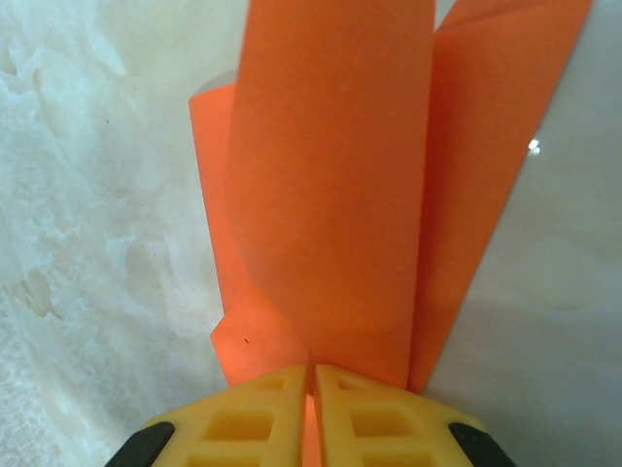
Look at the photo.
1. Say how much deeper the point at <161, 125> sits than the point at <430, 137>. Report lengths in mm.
37
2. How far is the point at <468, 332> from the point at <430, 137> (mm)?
34
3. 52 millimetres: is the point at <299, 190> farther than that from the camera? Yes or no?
yes
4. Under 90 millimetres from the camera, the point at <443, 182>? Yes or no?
yes
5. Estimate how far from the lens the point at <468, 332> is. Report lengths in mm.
67
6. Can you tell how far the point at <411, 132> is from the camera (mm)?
62
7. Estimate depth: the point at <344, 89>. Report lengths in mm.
65
